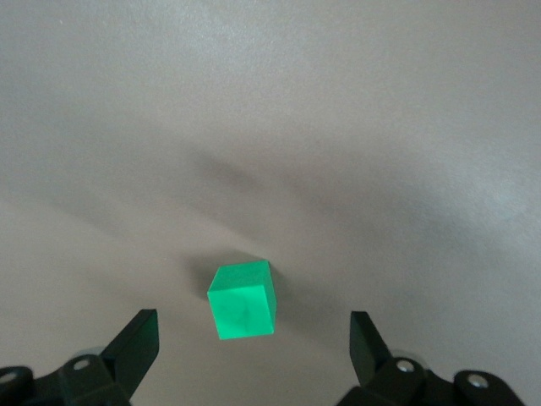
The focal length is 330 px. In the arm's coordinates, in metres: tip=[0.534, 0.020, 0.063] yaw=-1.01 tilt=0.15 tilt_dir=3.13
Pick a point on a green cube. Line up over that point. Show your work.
Green cube: at (243, 300)
Where the gripper would land: (258, 305)
Error right in the image ≈ -0.008 m
Error up in the image ≈ 0.004 m
Image right, in the arm's axes = (cos(yaw), sin(yaw)) = (cos(-1.01), sin(-1.01)) = (0.532, -0.847)
Image up, in the arm's axes = (-sin(yaw), cos(yaw)) = (0.847, 0.532)
Move = error right * image right + error up * image up = -0.008 * (0.532, -0.847) + 0.004 * (0.847, 0.532) = (-0.001, 0.009) m
New position = tip + move = (0.534, 0.020) + (-0.001, 0.009) = (0.533, 0.029) m
Distance to move = sqrt((-0.001)^2 + 0.009^2) = 0.009 m
Lined up already (within 0.02 m)? 0.009 < 0.02, so yes
